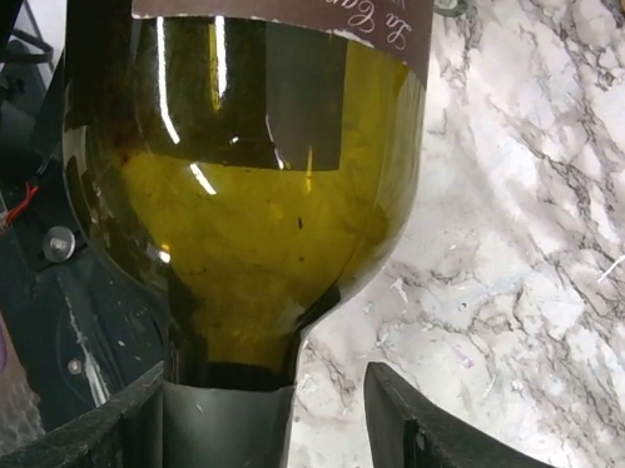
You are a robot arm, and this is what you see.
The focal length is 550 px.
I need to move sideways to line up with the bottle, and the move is 0.3 centimeters to the left.
